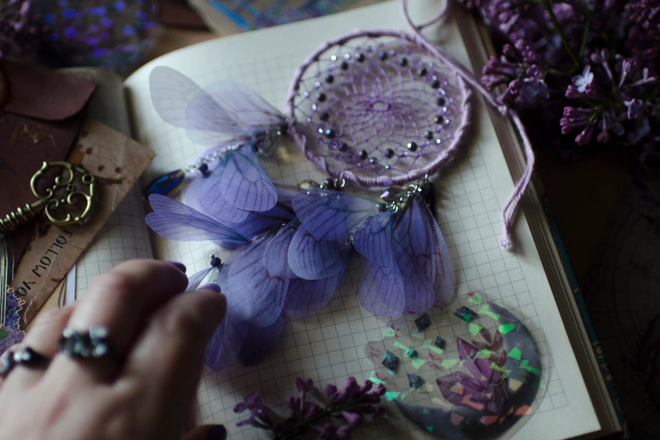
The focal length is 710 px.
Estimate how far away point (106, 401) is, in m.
0.204
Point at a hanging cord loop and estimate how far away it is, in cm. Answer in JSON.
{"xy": [477, 84], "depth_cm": 30.1}
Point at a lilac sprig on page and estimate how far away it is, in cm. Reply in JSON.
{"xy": [314, 414], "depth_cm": 25.2}
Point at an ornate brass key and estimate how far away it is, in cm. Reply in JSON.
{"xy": [45, 203], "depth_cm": 29.3}
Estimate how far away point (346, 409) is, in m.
0.254
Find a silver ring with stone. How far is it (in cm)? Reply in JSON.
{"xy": [20, 360], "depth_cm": 21.5}
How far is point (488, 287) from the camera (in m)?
0.274
